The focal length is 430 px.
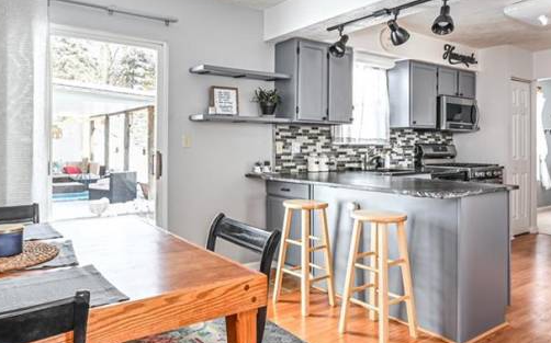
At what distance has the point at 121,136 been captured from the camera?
11.2 ft

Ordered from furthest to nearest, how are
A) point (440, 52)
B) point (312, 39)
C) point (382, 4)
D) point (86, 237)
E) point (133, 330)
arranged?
1. point (440, 52)
2. point (312, 39)
3. point (382, 4)
4. point (86, 237)
5. point (133, 330)

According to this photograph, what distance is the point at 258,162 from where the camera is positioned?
162 inches

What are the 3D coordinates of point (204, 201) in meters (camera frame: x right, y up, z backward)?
(-0.64, -0.26, -3.75)

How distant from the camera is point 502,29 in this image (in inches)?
199

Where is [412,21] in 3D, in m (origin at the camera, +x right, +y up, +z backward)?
(1.42, 1.58, -4.64)

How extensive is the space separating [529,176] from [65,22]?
242 inches

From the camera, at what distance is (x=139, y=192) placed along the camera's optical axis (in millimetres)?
3524

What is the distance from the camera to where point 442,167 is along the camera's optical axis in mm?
5331

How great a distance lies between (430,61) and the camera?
5384 mm

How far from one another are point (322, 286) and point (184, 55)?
2.28 metres

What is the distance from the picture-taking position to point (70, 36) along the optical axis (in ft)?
10.1

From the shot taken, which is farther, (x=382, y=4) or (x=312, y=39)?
(x=312, y=39)

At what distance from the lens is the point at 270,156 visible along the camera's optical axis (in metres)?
4.23

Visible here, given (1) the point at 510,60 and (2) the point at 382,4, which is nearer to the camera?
(2) the point at 382,4

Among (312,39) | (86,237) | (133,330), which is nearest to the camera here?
(133,330)

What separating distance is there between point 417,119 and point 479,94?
4.92 feet

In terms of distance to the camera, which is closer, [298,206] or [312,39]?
[298,206]

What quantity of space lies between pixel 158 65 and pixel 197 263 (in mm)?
2540

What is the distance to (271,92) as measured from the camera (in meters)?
4.03

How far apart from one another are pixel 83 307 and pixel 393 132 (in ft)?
16.4

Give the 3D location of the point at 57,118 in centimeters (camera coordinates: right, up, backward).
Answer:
(-163, 39, -307)

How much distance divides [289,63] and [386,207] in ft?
5.88
